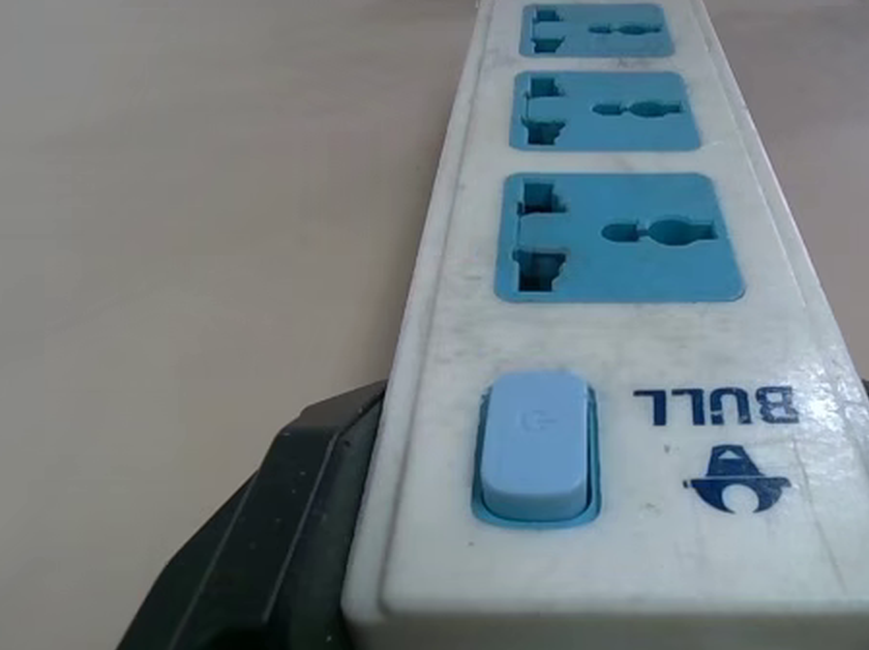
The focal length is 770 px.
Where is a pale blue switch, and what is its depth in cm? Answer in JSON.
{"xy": [537, 436], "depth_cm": 7.8}
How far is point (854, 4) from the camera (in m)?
0.262
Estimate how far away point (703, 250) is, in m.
0.108
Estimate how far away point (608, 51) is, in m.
0.167
